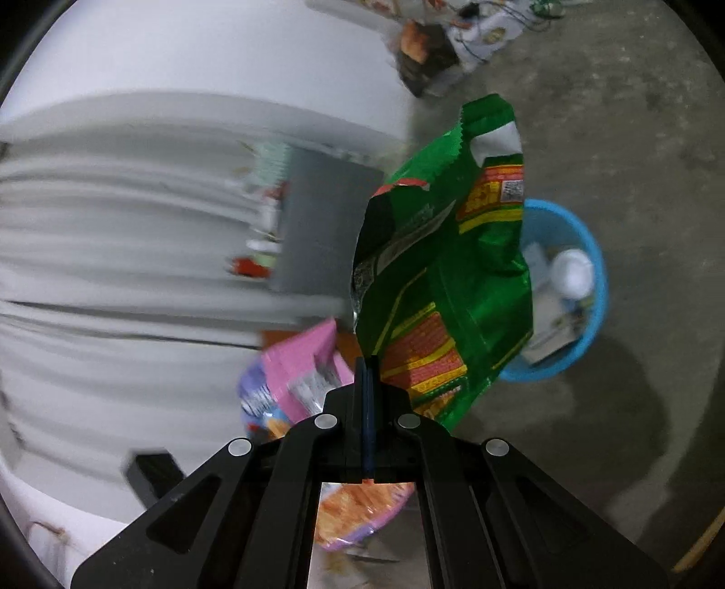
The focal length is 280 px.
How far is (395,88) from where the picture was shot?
872 mm

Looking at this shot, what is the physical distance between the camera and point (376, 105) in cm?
87.3

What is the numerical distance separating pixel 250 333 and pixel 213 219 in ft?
1.70

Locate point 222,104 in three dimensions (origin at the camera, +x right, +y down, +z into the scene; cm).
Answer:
(-57.4, -75.5, 77.9)

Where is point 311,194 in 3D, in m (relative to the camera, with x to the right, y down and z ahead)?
(-0.201, -0.358, 0.900)

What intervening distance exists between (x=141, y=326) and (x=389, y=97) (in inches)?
54.27

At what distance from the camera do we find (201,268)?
100.3cm

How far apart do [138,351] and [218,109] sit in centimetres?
106.6

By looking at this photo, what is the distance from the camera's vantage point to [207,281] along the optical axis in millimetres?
990

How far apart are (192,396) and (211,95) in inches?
50.33

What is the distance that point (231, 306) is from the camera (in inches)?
41.79

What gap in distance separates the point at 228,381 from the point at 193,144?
108.6 cm

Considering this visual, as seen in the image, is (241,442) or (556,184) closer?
(241,442)

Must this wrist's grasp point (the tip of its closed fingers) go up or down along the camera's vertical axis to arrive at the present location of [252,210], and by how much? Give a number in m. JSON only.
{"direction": "up", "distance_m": 0.377}

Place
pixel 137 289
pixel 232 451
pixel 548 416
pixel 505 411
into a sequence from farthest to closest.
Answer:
1. pixel 137 289
2. pixel 505 411
3. pixel 548 416
4. pixel 232 451

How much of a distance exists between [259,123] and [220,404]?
123.0 cm

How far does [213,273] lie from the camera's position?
1.03 metres

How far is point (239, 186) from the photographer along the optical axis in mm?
1003

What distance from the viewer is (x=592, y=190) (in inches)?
10.03

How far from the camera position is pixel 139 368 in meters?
0.91

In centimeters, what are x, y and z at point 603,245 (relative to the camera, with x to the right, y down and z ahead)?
(28.3, -6.4, 24.7)

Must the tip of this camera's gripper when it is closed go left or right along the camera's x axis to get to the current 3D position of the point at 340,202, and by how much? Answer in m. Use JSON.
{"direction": "left", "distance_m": 0.108}

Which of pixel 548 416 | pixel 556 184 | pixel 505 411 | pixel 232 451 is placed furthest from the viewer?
pixel 505 411

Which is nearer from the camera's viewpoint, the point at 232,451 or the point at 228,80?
the point at 232,451

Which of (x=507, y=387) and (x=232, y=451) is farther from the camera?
(x=507, y=387)

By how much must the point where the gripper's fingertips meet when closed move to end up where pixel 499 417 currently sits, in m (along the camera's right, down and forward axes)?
(0.243, 0.188, 0.325)

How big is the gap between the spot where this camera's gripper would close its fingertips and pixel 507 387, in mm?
428
